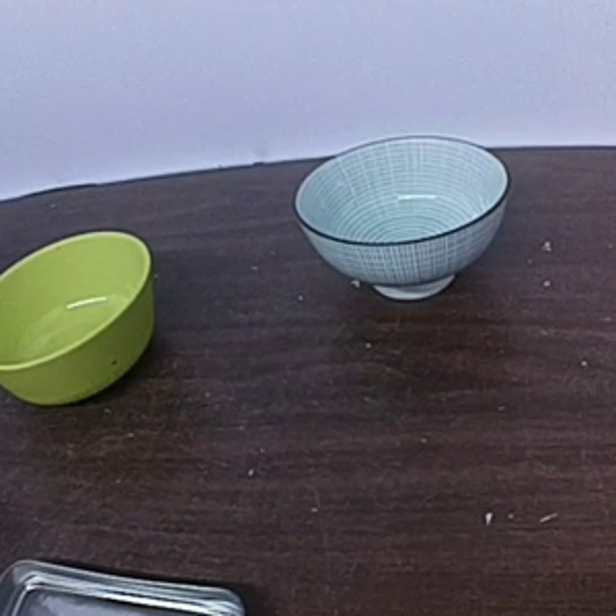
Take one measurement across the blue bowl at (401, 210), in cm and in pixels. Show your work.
Real size ≈ 10.2 cm
Edge pixels: (298, 218), (502, 218)
Size in pixels = 502 - 298 = 204 px
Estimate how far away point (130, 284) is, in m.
0.369
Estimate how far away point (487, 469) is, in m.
0.289
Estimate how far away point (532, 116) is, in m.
0.499
